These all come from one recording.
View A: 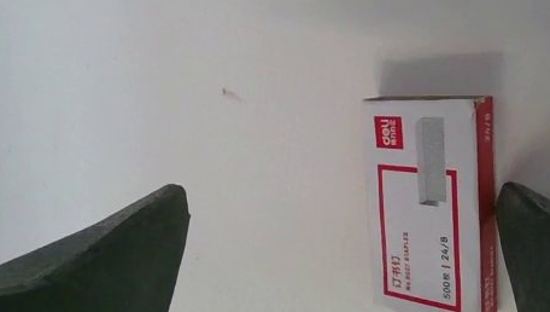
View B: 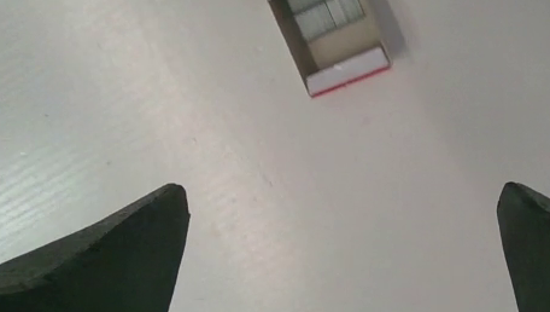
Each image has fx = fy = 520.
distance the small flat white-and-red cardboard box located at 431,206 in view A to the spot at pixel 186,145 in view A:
128mm
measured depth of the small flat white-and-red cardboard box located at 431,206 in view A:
149mm
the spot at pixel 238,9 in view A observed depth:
205mm
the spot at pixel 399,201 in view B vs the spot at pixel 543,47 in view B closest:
the spot at pixel 543,47 in view B
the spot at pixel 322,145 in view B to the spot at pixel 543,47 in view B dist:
105mm
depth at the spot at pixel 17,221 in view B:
297mm
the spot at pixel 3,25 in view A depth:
346mm
